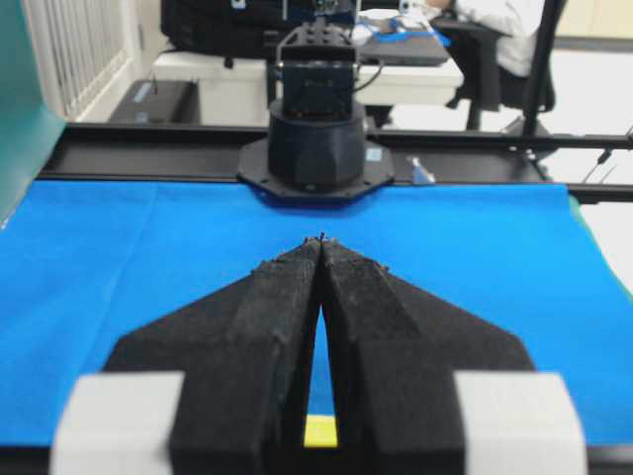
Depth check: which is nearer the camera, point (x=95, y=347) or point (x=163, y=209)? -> point (x=95, y=347)
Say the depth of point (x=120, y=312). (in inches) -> 24
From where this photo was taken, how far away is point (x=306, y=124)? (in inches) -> 29
